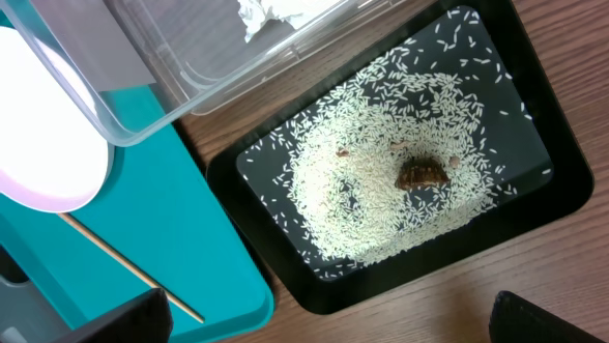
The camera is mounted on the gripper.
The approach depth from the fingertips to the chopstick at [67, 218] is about 26cm.
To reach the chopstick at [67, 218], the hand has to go left.
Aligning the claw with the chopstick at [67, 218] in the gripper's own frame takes 31cm to the left and 13cm down.
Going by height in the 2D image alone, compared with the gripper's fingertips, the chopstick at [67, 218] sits higher.
